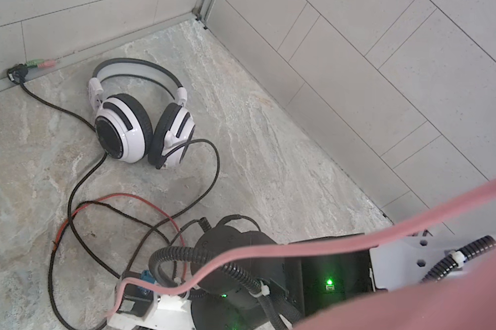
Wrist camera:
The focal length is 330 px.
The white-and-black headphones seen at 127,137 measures 14.3 cm across.
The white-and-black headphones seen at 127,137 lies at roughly 49.1 cm from the camera.
